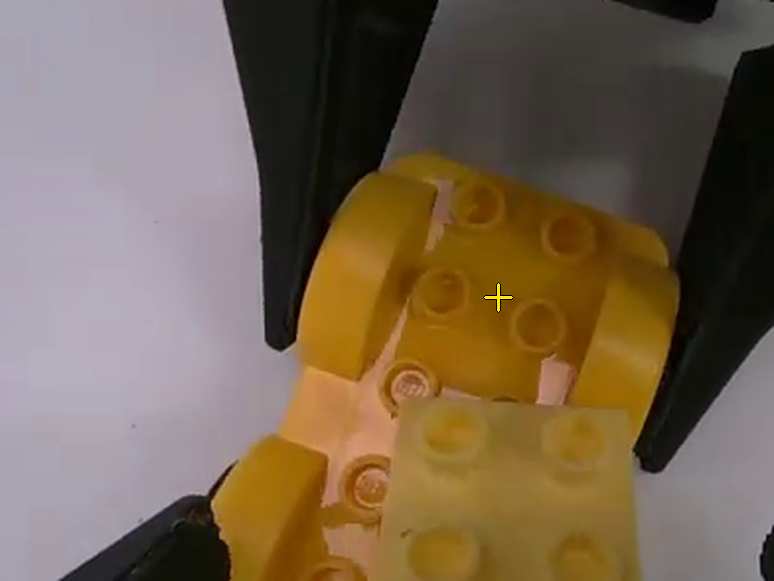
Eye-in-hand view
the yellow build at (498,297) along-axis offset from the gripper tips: 40 mm
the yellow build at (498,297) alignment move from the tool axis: 1 mm to the right, 13 mm up
